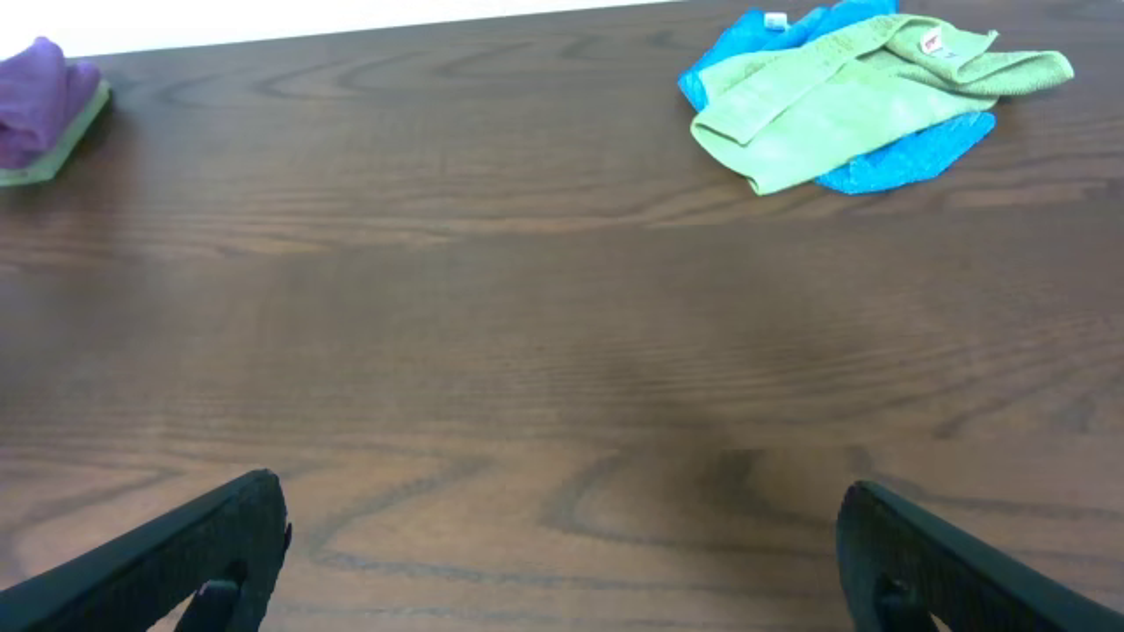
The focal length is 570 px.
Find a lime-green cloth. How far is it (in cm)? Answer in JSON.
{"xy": [826, 99], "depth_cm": 46.5}
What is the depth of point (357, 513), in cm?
32.2
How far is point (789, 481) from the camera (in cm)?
31.2
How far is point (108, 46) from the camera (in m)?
0.685
